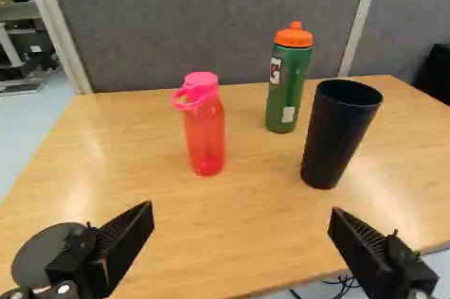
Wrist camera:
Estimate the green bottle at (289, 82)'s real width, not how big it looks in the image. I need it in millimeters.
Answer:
70 millimeters
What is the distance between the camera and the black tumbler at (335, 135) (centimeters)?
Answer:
32.0 centimeters
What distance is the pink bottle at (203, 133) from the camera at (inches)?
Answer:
14.3 inches
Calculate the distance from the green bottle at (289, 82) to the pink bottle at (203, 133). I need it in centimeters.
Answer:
21.0 centimeters
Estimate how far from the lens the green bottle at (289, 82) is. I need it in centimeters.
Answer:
44.7 centimeters
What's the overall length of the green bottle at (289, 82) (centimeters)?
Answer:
21.9 centimeters
